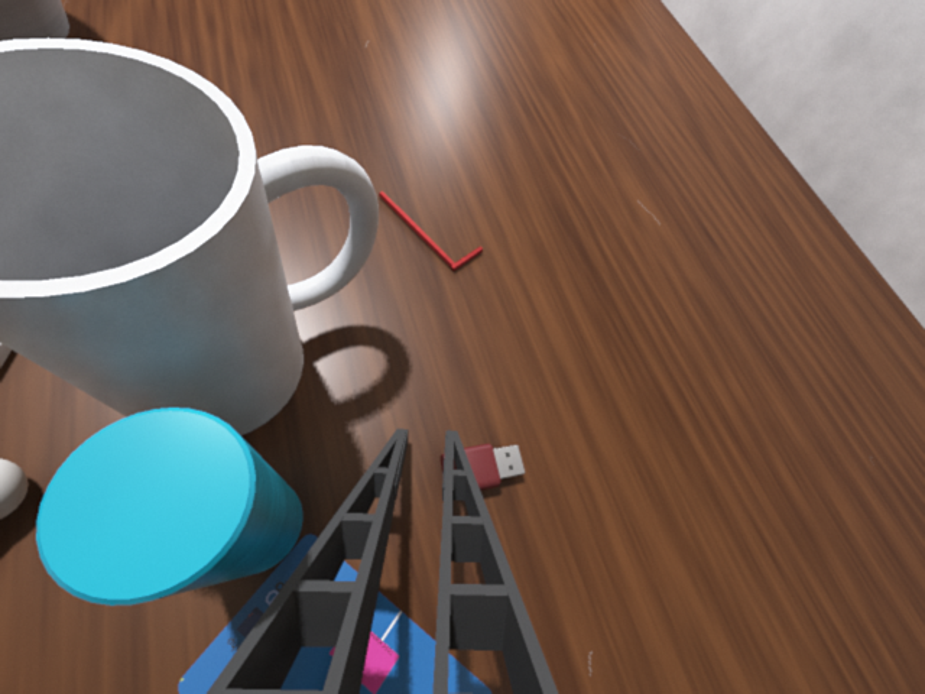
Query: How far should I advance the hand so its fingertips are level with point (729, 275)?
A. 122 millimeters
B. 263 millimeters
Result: A
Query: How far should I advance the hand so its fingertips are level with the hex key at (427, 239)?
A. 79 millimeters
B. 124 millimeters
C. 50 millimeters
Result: A
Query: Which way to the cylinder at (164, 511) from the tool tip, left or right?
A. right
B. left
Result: B
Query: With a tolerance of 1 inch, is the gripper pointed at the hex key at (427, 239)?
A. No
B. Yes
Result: A
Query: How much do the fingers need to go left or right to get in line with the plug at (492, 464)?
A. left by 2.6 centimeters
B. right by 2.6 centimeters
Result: B
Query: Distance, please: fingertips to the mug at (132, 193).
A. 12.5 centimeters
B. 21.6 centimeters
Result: A
